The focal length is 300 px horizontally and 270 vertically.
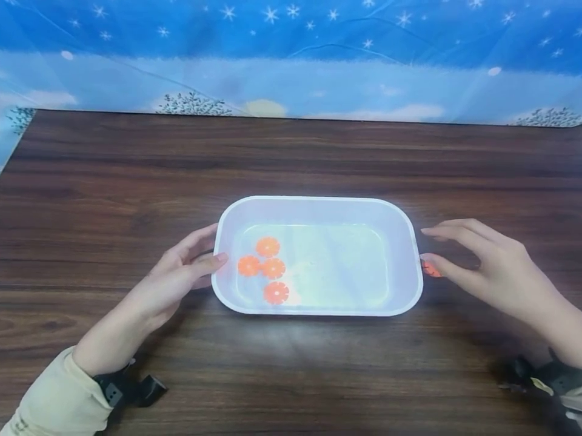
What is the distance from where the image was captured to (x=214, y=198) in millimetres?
464

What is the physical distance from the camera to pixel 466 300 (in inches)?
15.98

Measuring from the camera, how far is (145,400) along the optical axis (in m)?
0.318

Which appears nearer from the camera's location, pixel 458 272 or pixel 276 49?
pixel 458 272

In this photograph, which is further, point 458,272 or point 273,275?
point 273,275

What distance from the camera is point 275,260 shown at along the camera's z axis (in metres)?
0.417

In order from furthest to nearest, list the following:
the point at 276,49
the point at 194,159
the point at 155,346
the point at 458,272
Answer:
the point at 194,159 → the point at 276,49 → the point at 155,346 → the point at 458,272

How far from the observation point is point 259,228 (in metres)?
0.428

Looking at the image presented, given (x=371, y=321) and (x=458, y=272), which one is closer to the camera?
(x=458, y=272)

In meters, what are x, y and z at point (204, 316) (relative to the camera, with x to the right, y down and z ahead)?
(-0.111, 0.140, 0.384)

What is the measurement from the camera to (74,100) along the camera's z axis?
1.699 ft

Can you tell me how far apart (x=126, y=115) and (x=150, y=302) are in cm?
41.5

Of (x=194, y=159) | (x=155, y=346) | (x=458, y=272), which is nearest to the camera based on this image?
(x=458, y=272)

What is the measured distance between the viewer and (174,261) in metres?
0.328

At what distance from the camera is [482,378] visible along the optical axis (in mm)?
366

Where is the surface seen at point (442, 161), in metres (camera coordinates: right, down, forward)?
(0.254, -0.106, 0.514)

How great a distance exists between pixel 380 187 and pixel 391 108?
0.548 feet

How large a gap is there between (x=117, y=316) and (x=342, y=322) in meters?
0.260

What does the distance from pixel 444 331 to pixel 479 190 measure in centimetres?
25.1

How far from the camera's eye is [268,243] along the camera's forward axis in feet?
1.434

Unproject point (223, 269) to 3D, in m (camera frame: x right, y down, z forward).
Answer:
(-0.090, 0.077, 0.402)

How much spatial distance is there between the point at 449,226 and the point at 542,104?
39.7 centimetres

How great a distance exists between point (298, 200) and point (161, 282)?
20.5 centimetres
